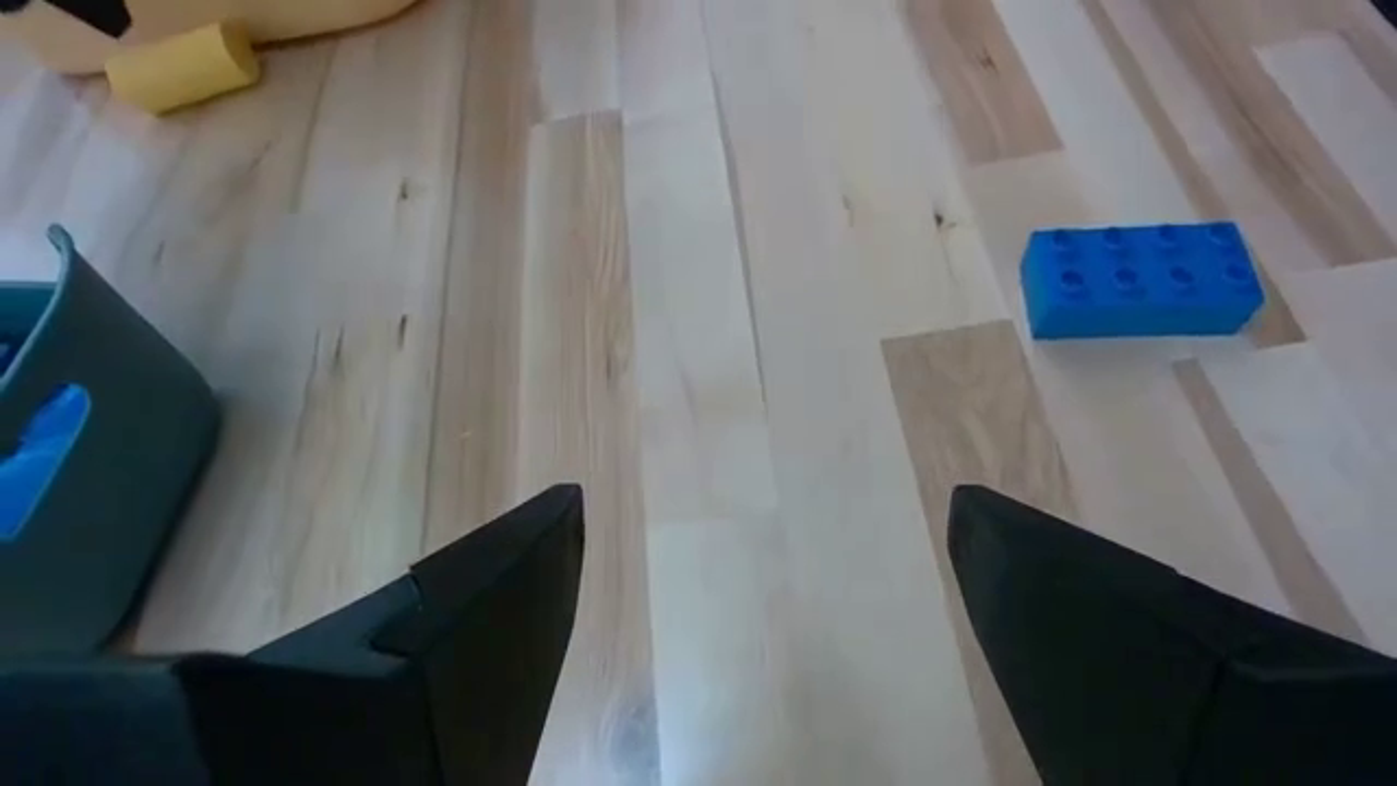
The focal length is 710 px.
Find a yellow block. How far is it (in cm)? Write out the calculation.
Position in the image: (190, 66)
Edge pixels: (112, 91), (252, 49)
Size in pixels = √((252 - 112)² + (91 - 49)²) = 146 px
Real size ≈ 7.7 cm
Distance from the camera = focal length × real size / size in pixels = 710 × 7.7 / 146 = 37.4 cm
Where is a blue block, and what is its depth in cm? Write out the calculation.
Position in the image: (1123, 280)
Edge pixels: (1140, 228), (1144, 335)
Size in pixels = √((1144 - 1140)² + (335 - 228)²) = 107 px
Real size ≈ 3.5 cm
Distance from the camera = focal length × real size / size in pixels = 710 × 3.5 / 107 = 23.2 cm
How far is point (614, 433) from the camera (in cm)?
24.6
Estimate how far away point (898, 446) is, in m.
0.230
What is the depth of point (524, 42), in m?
0.359
